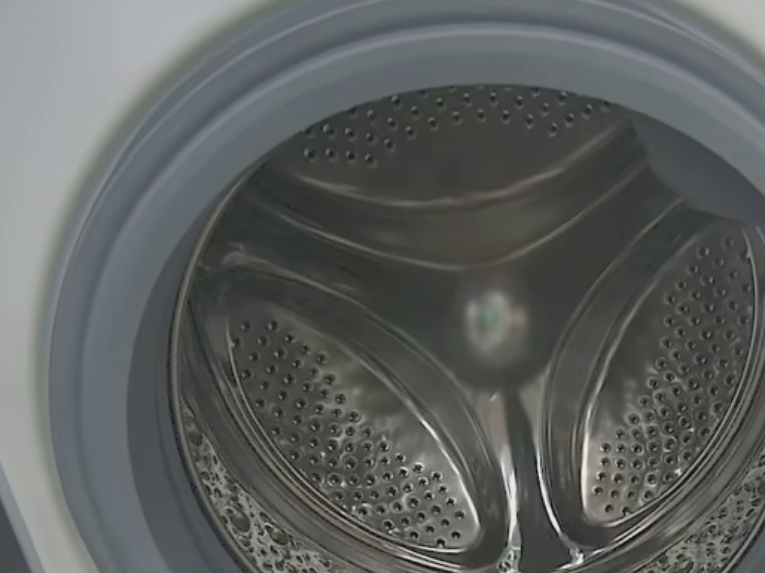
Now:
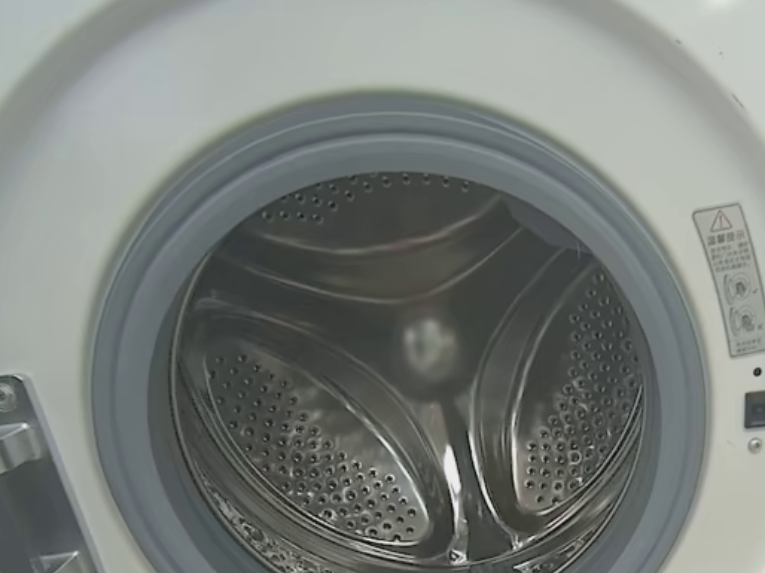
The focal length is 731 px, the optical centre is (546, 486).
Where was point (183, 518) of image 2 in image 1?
[177, 550]
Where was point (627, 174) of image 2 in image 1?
out of view
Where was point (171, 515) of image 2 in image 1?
[161, 548]
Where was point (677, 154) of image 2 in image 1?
out of view
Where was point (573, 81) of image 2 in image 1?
out of view
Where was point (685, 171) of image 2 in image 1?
out of view
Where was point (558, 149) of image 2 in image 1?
[758, 61]
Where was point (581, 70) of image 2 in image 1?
out of view
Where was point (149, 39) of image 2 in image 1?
out of view
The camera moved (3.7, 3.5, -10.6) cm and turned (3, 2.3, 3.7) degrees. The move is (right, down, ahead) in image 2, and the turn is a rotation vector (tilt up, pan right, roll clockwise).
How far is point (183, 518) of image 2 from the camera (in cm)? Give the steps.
Match in image 1: (177, 550)
Lens distortion: small
With the camera's turn undone = (177, 550) rotated by (-3, -2.3, -3.7) degrees = (143, 616)
Parallax in y = 616 - 518 = 98 px
Pixels from centre = 616 - 486 = 130 px
Depth = (focal length × move down - pixels from centre × move ahead) / parallax = (731 × 3.5 - 130 × (-10.6)) / 98 = (2558.5 - (-1378)) / 98 = 3936.5 / 98 = 40.2 cm
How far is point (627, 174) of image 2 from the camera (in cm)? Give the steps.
Match in image 1: out of view, so can't triangulate
Depth by eye ≈ 31.6 cm
